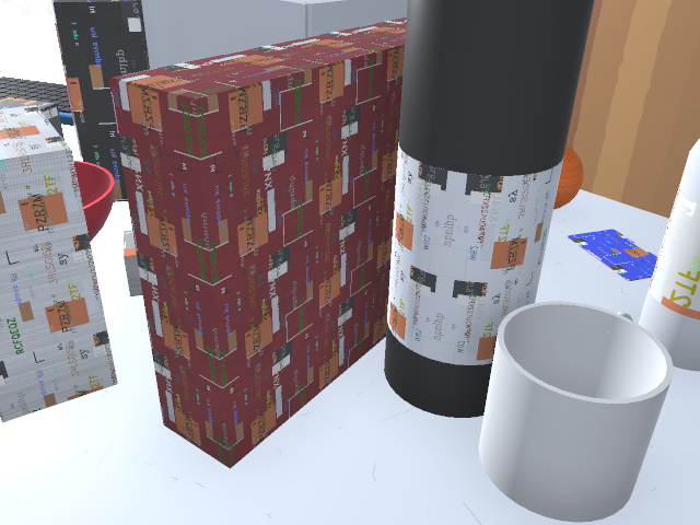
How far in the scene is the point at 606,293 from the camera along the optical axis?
0.512 m

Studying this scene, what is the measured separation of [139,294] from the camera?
491 mm

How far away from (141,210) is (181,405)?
11.4 centimetres

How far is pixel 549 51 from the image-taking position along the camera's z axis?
28.2cm

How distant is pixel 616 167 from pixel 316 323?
0.817m

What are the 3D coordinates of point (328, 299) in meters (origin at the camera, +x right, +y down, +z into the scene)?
(-0.012, 0.021, 0.372)

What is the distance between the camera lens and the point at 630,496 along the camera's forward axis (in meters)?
0.330

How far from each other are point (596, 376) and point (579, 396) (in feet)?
0.288

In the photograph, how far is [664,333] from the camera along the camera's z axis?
0.428 meters

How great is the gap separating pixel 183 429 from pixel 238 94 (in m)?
0.194

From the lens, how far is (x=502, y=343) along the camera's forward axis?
318 mm

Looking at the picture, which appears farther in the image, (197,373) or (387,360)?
(387,360)

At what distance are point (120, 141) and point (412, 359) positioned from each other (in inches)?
7.90

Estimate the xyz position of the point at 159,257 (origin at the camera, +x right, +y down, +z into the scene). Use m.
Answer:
(-0.091, -0.002, 0.304)

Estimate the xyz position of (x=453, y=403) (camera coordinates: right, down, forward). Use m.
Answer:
(0.061, 0.083, 0.377)

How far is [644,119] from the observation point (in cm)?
96.8

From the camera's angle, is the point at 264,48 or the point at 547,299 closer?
the point at 264,48

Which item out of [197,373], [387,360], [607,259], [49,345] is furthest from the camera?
[607,259]

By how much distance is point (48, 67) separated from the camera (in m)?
1.148

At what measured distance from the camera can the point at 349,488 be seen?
33.4cm

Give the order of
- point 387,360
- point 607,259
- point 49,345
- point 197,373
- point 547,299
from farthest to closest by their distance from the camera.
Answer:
point 607,259 → point 547,299 → point 387,360 → point 49,345 → point 197,373

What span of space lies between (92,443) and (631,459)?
28.5cm
